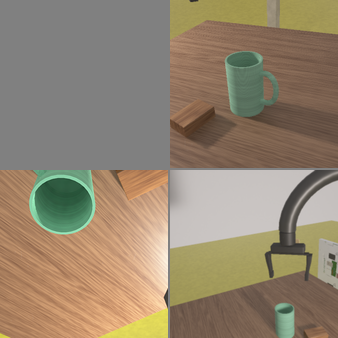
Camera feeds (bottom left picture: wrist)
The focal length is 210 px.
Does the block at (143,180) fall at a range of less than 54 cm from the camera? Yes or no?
Yes
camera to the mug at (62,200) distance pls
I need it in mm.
Around 298 mm.
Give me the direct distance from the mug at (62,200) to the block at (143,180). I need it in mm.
approx 114 mm
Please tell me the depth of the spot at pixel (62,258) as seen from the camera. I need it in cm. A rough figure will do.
Close to 41 cm.
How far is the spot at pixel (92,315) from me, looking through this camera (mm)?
Around 543 mm.
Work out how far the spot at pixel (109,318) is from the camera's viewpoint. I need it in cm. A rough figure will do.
I'd estimate 56 cm.
